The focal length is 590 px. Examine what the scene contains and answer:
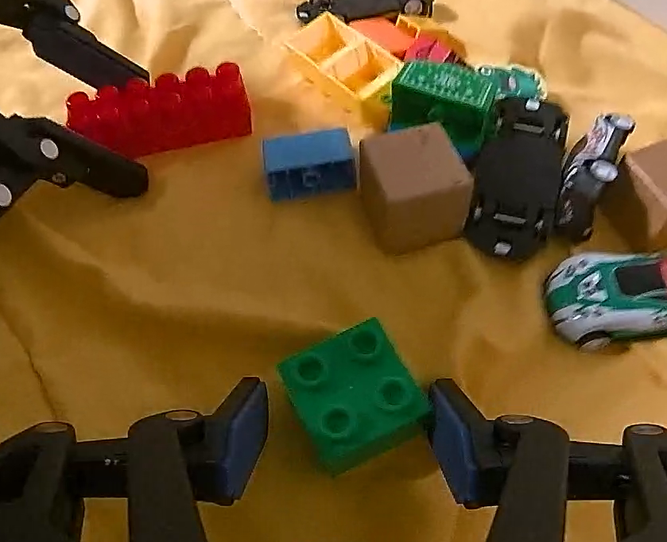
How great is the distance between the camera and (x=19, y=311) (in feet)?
0.546

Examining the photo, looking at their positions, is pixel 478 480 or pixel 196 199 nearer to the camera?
pixel 478 480

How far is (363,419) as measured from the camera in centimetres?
13.5

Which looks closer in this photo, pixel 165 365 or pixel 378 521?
pixel 378 521

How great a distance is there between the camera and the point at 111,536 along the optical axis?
0.134 metres

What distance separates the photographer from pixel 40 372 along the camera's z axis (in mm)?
158

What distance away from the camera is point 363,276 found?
18.1cm

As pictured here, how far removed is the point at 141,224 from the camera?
0.190m

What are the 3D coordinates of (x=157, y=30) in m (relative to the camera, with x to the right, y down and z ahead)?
(-0.080, -0.107, 0.242)

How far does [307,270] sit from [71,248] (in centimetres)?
7.6

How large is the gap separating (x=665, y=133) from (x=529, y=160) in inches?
3.36

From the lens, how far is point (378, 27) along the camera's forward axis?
23.4cm

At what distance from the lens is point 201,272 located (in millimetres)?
180

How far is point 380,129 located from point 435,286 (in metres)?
0.070

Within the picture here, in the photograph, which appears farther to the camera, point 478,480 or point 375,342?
point 375,342

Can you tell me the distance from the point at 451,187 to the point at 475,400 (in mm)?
62

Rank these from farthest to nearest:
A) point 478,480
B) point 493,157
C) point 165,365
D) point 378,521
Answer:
point 493,157
point 165,365
point 378,521
point 478,480

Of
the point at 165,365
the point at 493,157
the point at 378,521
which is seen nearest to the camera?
the point at 378,521

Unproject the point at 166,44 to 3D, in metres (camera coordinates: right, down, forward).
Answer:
(-0.073, -0.098, 0.238)

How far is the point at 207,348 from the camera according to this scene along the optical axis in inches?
6.56

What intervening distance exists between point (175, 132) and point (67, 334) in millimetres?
83

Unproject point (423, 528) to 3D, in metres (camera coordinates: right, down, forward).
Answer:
(0.022, 0.065, 0.138)

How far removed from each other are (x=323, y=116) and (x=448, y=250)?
7.4 centimetres
